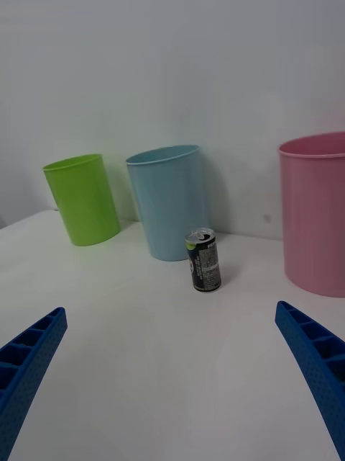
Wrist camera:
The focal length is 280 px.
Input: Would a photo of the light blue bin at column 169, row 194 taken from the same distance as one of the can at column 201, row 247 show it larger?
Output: yes
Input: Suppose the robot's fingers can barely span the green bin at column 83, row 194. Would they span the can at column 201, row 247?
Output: yes
